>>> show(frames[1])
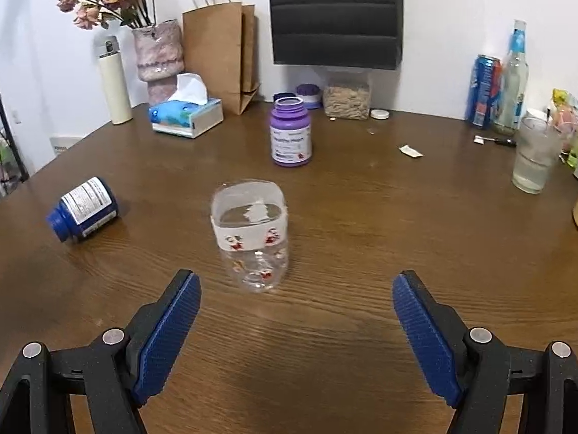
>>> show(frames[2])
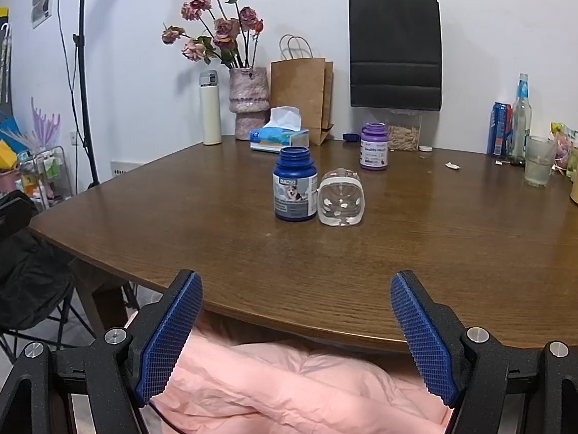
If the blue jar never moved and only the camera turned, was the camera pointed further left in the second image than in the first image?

yes

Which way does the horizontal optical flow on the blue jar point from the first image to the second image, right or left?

right

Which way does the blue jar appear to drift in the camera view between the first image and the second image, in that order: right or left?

right

